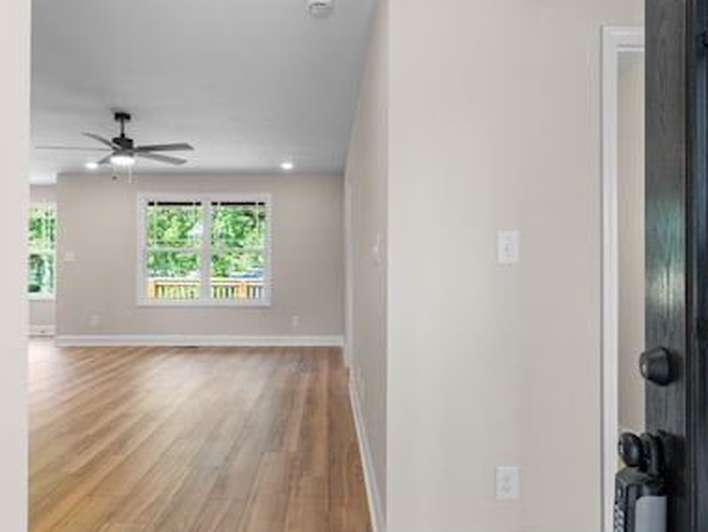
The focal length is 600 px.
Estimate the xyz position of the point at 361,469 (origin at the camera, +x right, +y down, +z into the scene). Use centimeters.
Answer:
(3, 112, 329)

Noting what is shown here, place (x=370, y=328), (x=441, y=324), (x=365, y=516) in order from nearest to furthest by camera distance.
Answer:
1. (x=441, y=324)
2. (x=365, y=516)
3. (x=370, y=328)

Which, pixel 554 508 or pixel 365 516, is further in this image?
pixel 365 516

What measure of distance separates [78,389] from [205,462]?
2608 millimetres

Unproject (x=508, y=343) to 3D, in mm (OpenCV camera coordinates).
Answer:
(576, 291, 2283)

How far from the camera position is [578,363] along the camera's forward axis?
231 cm

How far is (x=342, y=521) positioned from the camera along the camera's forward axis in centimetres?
262

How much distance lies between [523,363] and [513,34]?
1245 millimetres

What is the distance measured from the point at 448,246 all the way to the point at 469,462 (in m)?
0.81

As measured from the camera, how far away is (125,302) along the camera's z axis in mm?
8454

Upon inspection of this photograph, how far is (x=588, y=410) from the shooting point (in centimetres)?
230

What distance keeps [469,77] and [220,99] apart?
276 cm

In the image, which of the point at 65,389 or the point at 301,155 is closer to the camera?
the point at 65,389

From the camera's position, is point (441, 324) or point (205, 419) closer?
point (441, 324)

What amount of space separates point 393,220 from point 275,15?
1.40m

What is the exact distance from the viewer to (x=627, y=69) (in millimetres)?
3274

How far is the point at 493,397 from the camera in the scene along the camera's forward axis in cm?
227

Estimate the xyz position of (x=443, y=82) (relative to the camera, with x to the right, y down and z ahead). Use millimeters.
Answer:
(332, -691, 2277)

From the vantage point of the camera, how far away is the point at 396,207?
2273 mm

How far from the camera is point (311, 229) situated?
336 inches

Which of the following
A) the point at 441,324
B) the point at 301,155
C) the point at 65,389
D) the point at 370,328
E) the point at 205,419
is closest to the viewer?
the point at 441,324

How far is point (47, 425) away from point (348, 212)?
12.3 ft

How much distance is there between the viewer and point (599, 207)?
2315 mm
